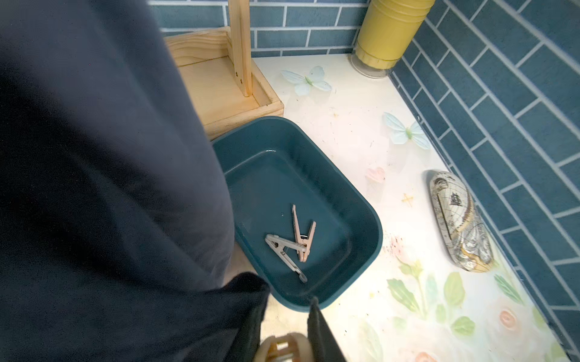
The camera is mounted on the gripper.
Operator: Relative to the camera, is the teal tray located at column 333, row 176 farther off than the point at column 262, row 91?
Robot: nope
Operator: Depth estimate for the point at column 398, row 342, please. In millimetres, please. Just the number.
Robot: 259
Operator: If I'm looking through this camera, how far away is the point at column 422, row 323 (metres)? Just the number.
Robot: 0.272
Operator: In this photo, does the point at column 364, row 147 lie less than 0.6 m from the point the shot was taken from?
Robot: yep
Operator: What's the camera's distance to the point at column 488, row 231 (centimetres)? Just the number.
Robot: 40.8
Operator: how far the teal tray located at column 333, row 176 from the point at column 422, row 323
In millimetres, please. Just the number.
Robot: 221
